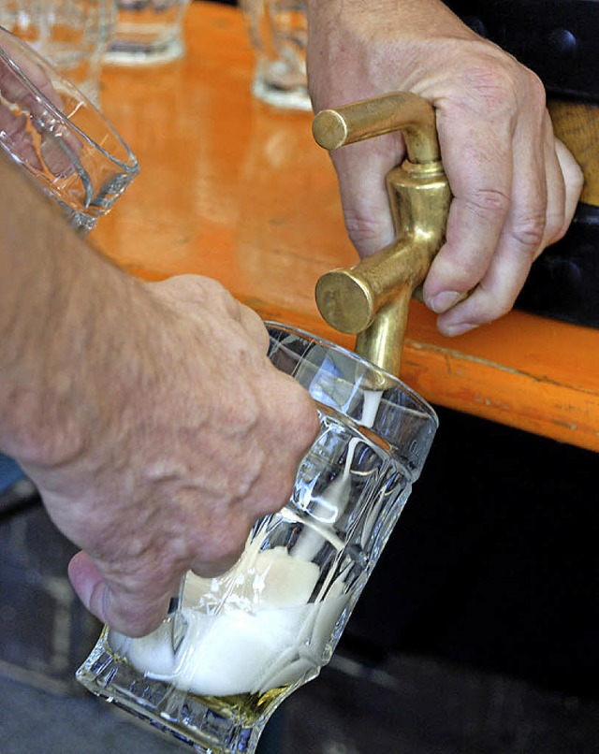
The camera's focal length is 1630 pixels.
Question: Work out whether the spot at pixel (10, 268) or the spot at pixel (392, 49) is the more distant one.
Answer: the spot at pixel (392, 49)

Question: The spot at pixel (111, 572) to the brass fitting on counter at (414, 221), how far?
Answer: 0.220 m

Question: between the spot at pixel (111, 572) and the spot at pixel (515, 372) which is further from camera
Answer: the spot at pixel (515, 372)

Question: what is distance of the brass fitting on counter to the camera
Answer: 0.720 m

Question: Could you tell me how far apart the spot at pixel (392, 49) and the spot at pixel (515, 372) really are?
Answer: 0.158 m

